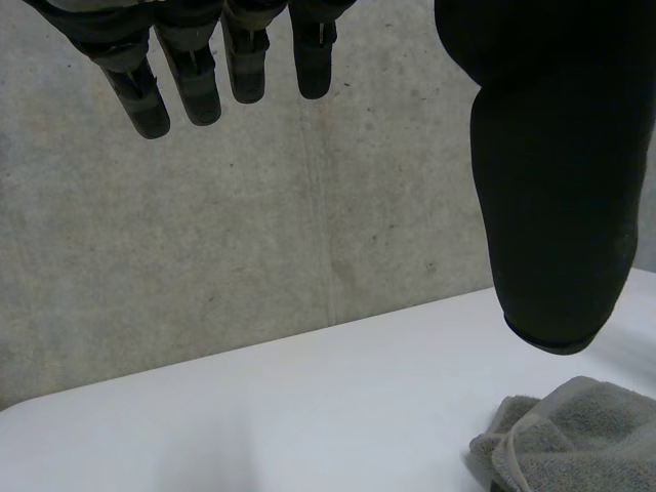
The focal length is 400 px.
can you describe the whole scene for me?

dark gripper fingers reach down from the top of the view, with a much bigger-looking one on the right. below them is a smooth white surface, mostly empty apart from a bunched-up grey cloth that's partly cut off at the corner. a bare grey wall fills the background.

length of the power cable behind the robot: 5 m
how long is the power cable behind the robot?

the power cable is 5 m long.

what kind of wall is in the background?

it's a plain grey wall that looks like concrete.

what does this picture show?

a robot hand with dark fingers hangs over a white surface, with a crumpled grey cloth in the lower right corner.

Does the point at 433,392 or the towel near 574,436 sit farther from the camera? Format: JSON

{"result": "point at 433,392"}

